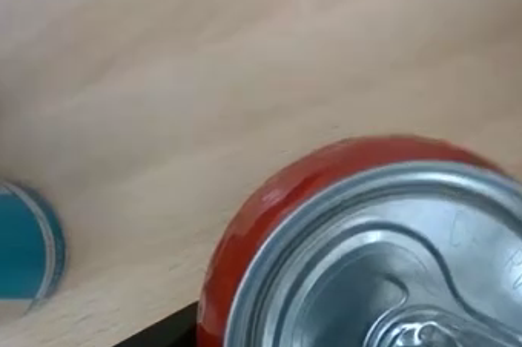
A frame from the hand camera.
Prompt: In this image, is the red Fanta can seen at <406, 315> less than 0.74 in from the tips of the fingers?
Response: no

